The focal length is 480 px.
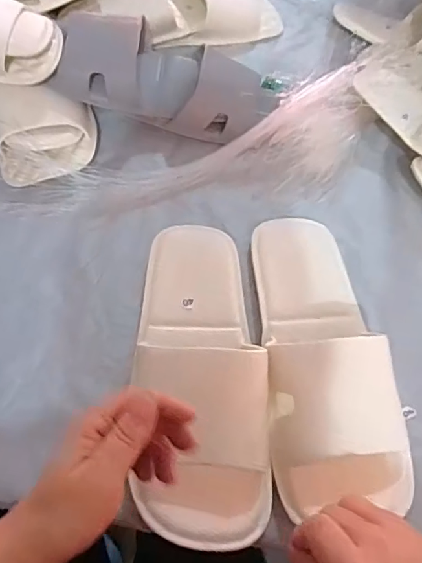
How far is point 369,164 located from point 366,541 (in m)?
0.415

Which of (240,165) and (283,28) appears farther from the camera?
(283,28)

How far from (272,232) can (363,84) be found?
0.236 m

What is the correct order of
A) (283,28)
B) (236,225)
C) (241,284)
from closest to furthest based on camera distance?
(241,284) < (236,225) < (283,28)

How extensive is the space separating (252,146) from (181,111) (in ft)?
0.297

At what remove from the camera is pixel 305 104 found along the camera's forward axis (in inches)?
21.33

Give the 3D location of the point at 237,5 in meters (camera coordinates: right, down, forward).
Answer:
(0.036, -0.371, 0.623)

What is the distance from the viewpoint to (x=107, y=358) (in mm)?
425

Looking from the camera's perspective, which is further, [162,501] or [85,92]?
[85,92]

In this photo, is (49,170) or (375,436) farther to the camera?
(49,170)

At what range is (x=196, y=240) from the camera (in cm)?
47.6

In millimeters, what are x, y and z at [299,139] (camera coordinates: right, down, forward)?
(101, -161, 536)

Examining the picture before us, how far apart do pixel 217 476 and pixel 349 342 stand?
147 millimetres

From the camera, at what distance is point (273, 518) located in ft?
1.269

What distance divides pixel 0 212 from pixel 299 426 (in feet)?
1.151

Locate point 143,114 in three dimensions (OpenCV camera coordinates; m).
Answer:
(-0.076, -0.188, 0.530)

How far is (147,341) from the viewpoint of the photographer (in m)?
0.435

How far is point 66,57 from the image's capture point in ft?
1.604

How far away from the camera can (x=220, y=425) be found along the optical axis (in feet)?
1.239

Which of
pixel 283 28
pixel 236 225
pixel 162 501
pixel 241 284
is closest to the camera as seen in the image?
pixel 162 501

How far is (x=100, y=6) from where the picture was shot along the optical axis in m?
0.572

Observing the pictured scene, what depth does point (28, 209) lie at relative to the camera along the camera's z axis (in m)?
0.486

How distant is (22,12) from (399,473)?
560mm
